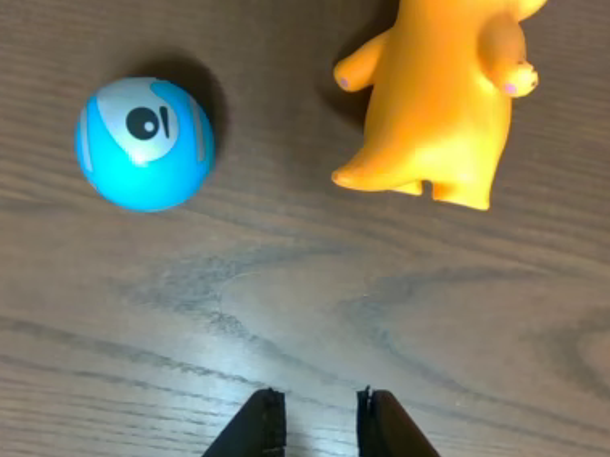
To fit around the blue ball, the fingers should spread 56 mm.
The yellow toy sits 208 mm from the camera.
A straight line from the yellow toy @ (446, 69) to the blue ball @ (145, 145) would be 123 mm long.
